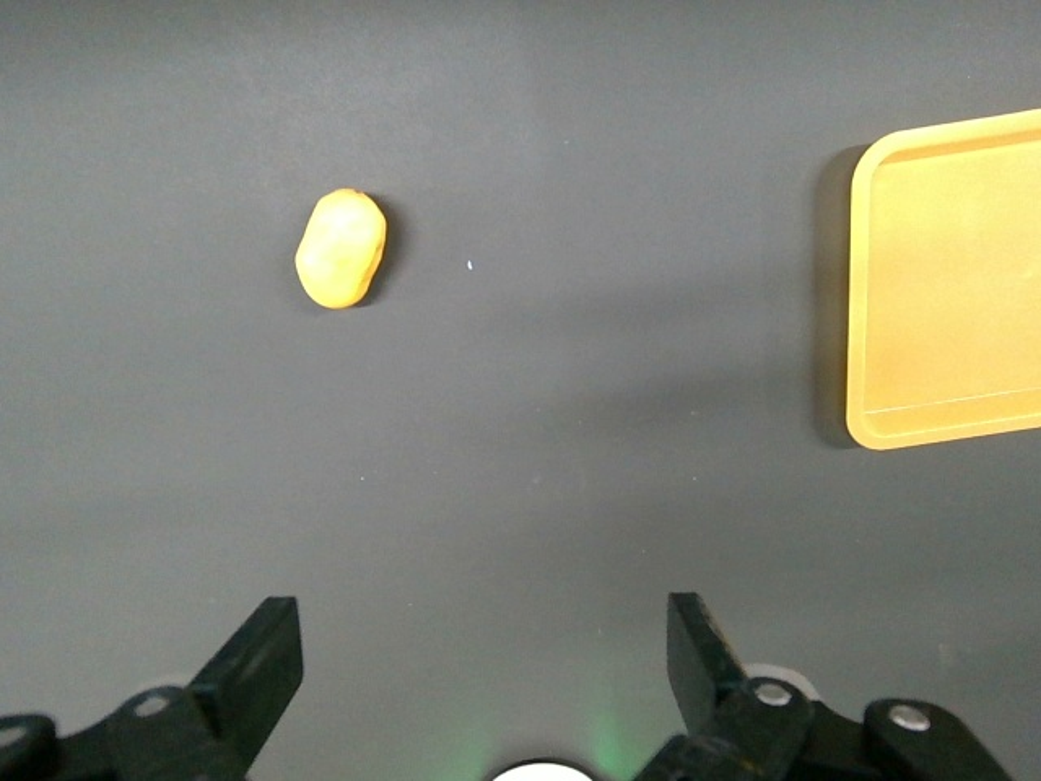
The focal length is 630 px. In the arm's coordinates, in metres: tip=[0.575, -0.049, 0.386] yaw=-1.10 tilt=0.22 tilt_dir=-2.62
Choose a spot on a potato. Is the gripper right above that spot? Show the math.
Potato: pixel (345, 235)
Where the gripper would land: (507, 331)
Offset right in the picture: about -0.115 m
Offset up in the picture: about 0.085 m
Picture right, in the arm's axes = (cos(yaw), sin(yaw)) = (cos(-1.10), sin(-1.10)) = (0.454, -0.891)
Picture up, in the arm's axes = (-sin(yaw), cos(yaw)) = (0.891, 0.454)
Move = offset right * picture right + offset up * picture up = -0.115 * (0.454, -0.891) + 0.085 * (0.891, 0.454) = (0.024, 0.141) m
Target = tip + move = (0.575, -0.049) + (0.024, 0.141) = (0.599, 0.092) m
Length of the move = sqrt(0.024^2 + 0.141^2) = 0.143 m
Lined up (within 0.02 m)? 0.143 >= 0.02, so no
